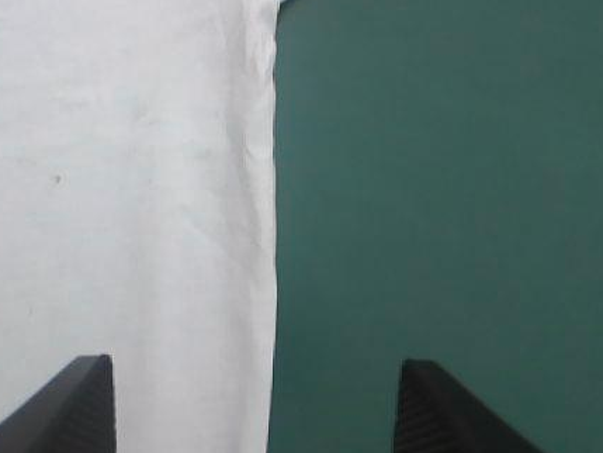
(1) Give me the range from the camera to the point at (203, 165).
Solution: approx. 27.8 cm
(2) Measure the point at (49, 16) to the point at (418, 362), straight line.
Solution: approx. 22.4 cm
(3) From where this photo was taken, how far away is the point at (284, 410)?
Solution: approx. 27.6 cm
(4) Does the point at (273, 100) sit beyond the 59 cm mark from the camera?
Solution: no
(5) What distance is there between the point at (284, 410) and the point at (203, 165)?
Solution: approx. 10.3 cm
